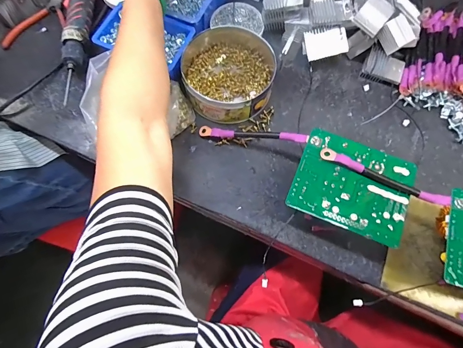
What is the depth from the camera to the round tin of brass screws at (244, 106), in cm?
49.1
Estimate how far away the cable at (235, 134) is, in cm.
44.3
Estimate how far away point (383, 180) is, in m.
0.385
